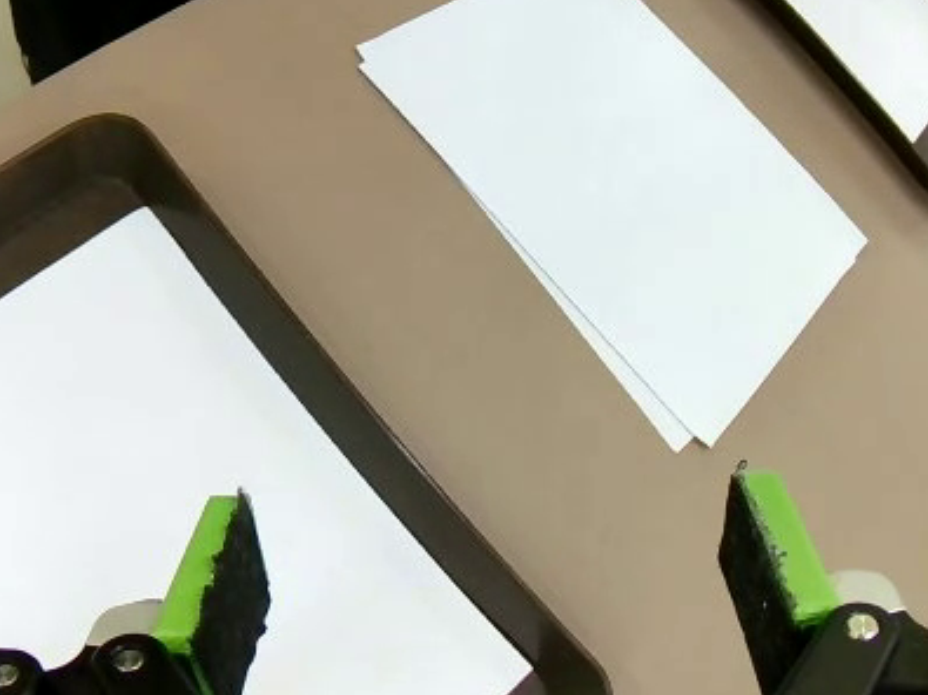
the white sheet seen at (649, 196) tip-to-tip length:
29.9 cm
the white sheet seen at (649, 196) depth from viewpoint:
50.6 cm
